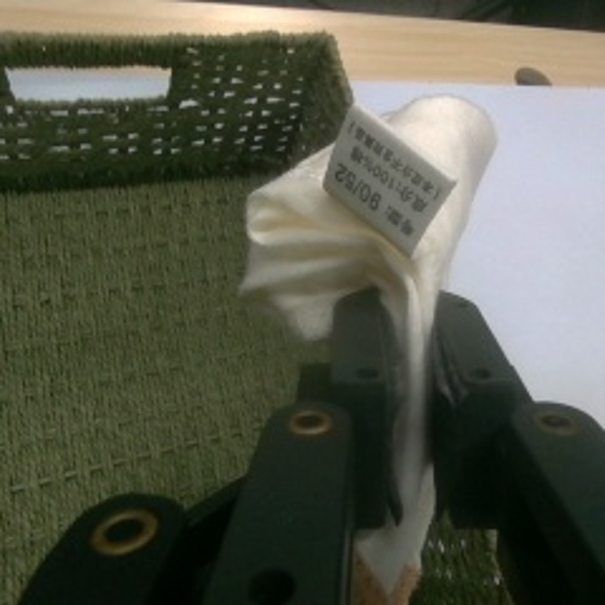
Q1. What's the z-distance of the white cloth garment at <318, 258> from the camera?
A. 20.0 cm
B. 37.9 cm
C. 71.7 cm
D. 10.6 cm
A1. D

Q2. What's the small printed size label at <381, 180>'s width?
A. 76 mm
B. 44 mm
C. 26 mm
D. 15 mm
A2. D

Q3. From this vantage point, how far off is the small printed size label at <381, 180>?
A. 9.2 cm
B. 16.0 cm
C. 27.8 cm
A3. A

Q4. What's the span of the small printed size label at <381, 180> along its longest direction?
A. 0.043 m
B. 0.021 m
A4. B

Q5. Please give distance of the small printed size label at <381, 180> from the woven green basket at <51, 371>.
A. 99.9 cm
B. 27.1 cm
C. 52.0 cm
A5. B

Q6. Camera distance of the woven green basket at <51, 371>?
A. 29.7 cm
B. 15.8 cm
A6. A

